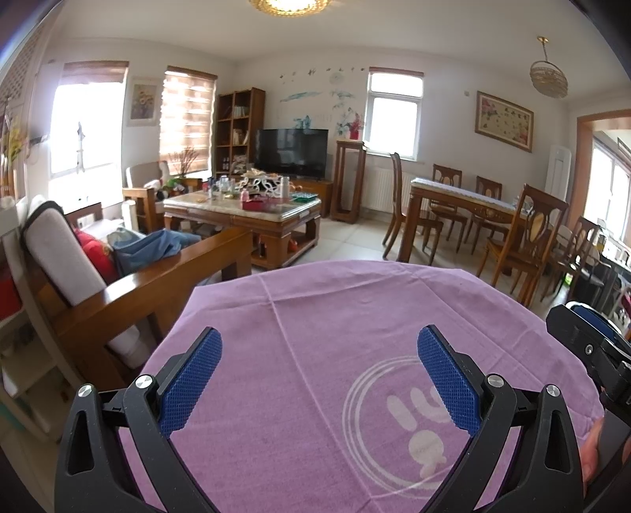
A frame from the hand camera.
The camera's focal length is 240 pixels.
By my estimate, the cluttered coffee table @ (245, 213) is 1.7 metres from the camera.
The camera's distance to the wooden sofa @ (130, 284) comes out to 0.6 metres.
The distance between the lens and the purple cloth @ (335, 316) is 0.3 metres.
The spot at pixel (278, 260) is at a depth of 1.8 metres.
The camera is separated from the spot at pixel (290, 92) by 3.2 metres.
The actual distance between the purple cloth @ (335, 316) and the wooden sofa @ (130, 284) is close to 0.6 metres.
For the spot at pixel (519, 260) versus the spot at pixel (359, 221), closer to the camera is the spot at pixel (519, 260).
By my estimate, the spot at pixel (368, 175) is 3.2 metres from the camera.
